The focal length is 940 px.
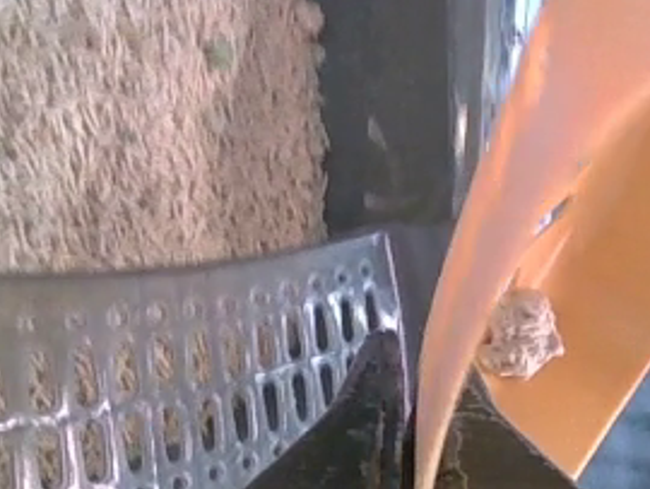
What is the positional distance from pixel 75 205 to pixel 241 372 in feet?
0.241

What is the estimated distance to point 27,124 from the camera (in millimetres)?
255

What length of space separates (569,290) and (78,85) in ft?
0.523

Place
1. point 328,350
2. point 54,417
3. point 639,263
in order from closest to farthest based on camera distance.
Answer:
point 639,263
point 54,417
point 328,350

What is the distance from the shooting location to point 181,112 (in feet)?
0.954

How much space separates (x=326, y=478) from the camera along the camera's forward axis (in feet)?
0.295

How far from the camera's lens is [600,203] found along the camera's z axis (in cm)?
15.3

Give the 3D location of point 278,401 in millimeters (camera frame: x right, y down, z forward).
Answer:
(-11, 39, 239)

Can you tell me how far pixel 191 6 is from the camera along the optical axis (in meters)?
0.291

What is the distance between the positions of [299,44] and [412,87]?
0.043m

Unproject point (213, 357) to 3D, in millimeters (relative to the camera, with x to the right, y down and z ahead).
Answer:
(-26, 27, 227)

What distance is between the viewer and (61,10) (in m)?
0.259

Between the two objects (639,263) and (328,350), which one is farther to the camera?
(328,350)

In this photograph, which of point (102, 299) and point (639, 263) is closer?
point (639, 263)

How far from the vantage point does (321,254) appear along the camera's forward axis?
0.256 m

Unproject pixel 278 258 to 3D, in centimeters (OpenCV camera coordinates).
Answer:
(-1.2, 0.4, 24.5)

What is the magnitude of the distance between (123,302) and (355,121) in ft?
0.464

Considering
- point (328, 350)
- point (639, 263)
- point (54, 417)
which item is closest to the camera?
point (639, 263)

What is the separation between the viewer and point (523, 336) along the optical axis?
153 millimetres

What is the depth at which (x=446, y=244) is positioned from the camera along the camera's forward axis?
27.8 cm

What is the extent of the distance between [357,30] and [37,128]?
121mm

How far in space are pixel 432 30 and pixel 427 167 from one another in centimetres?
4.6

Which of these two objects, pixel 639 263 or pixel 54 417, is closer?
pixel 639 263
